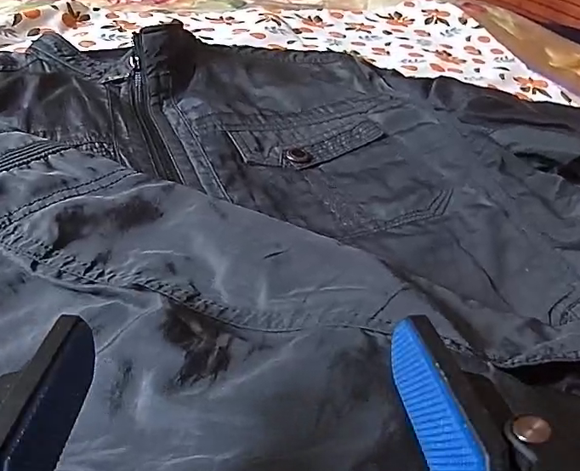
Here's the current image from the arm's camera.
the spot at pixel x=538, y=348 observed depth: 7 inches.
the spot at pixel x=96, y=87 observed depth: 16 inches.
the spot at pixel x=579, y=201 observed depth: 12 inches.
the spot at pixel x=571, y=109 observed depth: 18 inches.
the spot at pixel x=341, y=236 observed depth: 10 inches.
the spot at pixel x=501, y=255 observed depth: 10 inches.
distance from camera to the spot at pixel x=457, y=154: 13 inches.
